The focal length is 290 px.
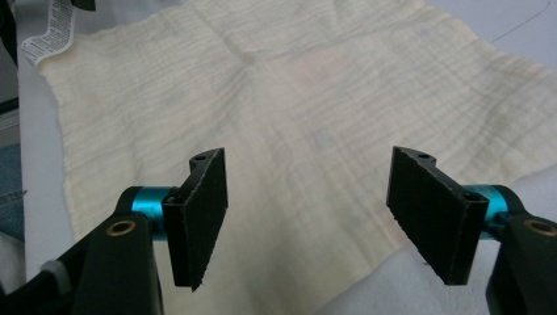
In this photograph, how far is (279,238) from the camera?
0.453 ft

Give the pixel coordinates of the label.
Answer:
[49, 29]

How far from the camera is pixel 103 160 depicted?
17.9cm

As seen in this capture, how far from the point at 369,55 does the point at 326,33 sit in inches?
1.73

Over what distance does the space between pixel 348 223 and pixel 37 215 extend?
0.174 meters

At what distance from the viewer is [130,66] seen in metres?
0.234

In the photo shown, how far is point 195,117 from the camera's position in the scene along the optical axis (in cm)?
19.1

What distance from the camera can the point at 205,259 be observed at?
0.079 meters

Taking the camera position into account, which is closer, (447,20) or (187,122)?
(187,122)

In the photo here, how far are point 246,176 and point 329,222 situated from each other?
5.2 cm

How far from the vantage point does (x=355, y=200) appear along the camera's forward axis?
5.71 inches

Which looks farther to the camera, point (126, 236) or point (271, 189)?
point (271, 189)

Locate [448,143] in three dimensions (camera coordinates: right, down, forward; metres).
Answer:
(0.095, -0.008, 0.159)

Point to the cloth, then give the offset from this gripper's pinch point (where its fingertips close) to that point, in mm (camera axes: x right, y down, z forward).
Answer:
[276,92], offset (-10, -51, 84)

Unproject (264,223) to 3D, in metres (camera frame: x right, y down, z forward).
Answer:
(-0.007, 0.033, 0.143)

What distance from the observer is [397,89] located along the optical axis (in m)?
0.186

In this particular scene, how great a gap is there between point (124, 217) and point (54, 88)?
0.227m

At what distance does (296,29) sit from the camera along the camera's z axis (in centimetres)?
23.8

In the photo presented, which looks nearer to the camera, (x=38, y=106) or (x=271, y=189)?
(x=271, y=189)
